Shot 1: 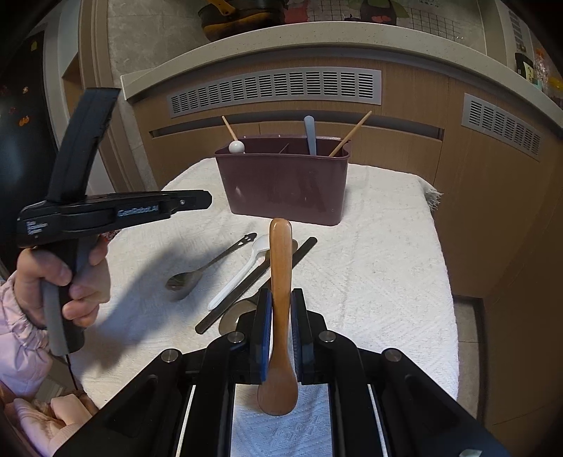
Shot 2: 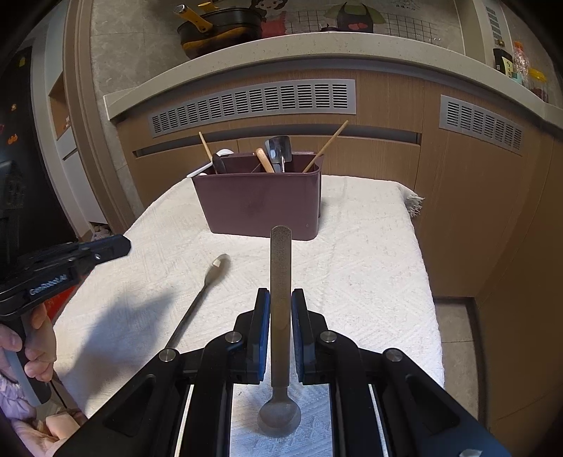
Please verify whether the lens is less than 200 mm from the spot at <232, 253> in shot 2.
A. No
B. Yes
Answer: A
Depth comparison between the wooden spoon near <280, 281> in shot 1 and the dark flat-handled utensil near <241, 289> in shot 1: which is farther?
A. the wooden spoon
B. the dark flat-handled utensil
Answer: B
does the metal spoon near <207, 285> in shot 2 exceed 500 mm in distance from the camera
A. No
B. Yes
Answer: A
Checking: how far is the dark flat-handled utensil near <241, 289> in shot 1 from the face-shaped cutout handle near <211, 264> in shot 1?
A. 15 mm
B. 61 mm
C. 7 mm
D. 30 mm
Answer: B
